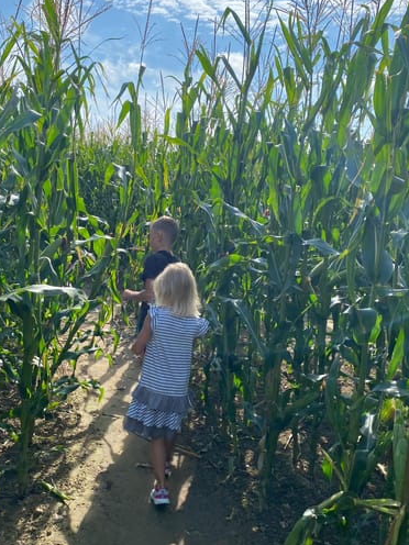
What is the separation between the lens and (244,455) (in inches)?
130

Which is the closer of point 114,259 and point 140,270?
point 114,259

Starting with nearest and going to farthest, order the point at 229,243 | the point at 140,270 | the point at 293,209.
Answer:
the point at 293,209
the point at 229,243
the point at 140,270

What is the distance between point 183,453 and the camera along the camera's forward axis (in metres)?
3.34

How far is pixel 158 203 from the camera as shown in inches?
169

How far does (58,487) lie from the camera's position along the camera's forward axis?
2.83m

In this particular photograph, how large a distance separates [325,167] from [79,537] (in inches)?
78.8

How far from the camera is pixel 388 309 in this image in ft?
7.06

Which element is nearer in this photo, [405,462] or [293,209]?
[405,462]

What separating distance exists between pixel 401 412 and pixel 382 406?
0.28 feet

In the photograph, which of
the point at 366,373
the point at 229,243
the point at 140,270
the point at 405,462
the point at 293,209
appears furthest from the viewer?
the point at 140,270

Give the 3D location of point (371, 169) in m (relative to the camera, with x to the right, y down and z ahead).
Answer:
(0.63, -0.39, 2.16)

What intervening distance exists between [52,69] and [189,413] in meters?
2.34

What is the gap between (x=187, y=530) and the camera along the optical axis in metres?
2.67

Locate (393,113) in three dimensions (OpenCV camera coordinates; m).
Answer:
(0.67, -0.56, 2.02)

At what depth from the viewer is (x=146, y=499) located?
287cm

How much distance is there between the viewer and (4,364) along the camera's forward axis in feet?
8.33

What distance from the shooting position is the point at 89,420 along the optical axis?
3.57 meters

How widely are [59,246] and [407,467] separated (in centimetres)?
205

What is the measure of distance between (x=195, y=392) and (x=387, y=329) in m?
2.17

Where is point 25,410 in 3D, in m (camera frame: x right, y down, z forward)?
(-0.90, 0.69, 2.73)

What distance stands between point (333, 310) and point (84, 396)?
1.97m

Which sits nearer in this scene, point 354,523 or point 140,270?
point 354,523
